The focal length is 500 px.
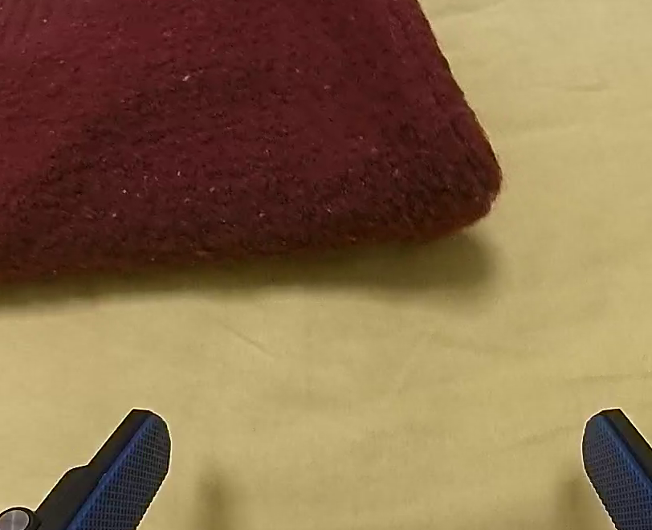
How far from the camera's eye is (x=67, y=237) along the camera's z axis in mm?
160

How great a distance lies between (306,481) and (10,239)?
0.447 ft

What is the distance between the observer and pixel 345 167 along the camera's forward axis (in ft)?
0.50

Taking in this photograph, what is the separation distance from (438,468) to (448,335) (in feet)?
0.14

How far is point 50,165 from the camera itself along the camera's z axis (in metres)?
0.16

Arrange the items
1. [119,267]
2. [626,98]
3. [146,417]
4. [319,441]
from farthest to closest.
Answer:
[626,98] > [119,267] > [319,441] > [146,417]

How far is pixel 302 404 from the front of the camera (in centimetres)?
14.7

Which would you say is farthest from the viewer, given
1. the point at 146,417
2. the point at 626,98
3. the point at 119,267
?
the point at 626,98

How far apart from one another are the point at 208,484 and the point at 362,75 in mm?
141

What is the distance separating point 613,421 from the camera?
9.1 cm

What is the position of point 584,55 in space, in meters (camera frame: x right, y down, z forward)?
(0.118, -0.099, 0.194)

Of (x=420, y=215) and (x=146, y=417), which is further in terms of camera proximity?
(x=420, y=215)

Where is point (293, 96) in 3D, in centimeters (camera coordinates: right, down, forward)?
(-1.2, -5.8, 16.6)

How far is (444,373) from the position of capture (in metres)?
0.15

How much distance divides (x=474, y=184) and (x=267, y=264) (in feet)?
0.24

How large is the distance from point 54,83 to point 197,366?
13.1cm

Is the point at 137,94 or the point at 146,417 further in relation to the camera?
the point at 137,94

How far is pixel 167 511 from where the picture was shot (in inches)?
5.36

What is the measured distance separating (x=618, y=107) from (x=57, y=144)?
231 mm

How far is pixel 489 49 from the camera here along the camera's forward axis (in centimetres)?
19.8

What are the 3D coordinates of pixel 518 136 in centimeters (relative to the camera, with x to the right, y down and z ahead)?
(7.4, -5.0, 17.8)

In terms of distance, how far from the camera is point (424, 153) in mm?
144

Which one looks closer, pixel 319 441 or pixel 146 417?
pixel 146 417
